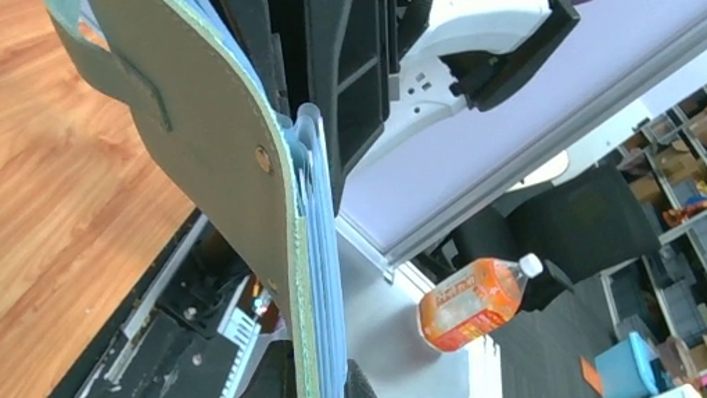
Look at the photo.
Prompt: What is the longest measurement of the orange bottle located at (470, 304)?
a) 206 millimetres b) 98 millimetres
Response: a) 206 millimetres

Prompt: How much is the width of the orange bottle located at (470, 304)?
a) 180 millimetres b) 321 millimetres c) 56 millimetres d) 100 millimetres
Response: d) 100 millimetres

Prompt: Ranking the orange bottle located at (470, 304) and the sage-green folding card holder located at (168, 68) by distance from the camera, which comes out farther?
a) the sage-green folding card holder b) the orange bottle
Response: b) the orange bottle

Prompt: Find the real distance, not the image one, between the sage-green folding card holder located at (168, 68) and the orange bottle located at (470, 304).
a) 232 millimetres b) 811 millimetres c) 124 millimetres d) 434 millimetres
Response: b) 811 millimetres

